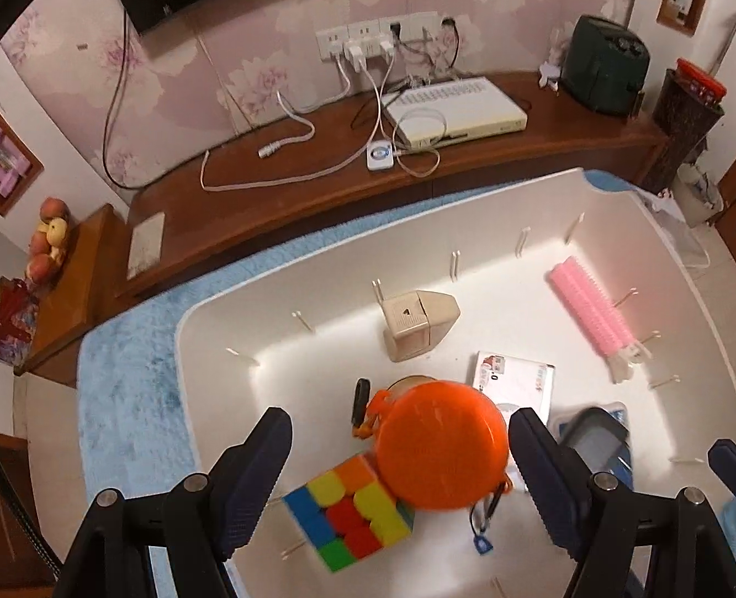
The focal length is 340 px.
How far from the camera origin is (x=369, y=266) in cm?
21.2

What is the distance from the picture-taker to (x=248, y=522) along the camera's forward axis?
7.3 centimetres

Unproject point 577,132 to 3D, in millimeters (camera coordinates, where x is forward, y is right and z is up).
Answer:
(722, 559, 475)

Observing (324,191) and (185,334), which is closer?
(185,334)

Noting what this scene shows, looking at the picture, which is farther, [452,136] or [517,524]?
[452,136]

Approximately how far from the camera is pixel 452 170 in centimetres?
71.7

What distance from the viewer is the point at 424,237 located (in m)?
0.203

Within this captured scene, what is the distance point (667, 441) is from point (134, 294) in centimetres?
103.6

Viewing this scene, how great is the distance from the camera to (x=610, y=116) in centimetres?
74.8

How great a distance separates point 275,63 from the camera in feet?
2.367

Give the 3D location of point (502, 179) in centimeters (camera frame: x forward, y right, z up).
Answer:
(78.6, 33.9, 31.2)

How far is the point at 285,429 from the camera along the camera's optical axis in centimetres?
10.8

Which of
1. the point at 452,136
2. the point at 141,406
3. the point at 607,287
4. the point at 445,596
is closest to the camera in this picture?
the point at 445,596

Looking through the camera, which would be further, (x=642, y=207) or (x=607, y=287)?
(x=607, y=287)

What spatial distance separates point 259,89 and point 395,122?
0.401 meters

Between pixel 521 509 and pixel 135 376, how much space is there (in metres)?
0.354

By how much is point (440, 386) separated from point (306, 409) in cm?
11.1

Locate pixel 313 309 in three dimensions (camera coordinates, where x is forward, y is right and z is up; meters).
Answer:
(0.233, -0.038, -0.007)

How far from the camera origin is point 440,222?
195 millimetres

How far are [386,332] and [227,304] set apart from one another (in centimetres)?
11.1

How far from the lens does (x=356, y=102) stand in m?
0.853

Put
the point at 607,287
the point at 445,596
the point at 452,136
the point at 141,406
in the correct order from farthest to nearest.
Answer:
the point at 452,136 > the point at 141,406 > the point at 607,287 > the point at 445,596

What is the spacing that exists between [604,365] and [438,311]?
0.146 meters
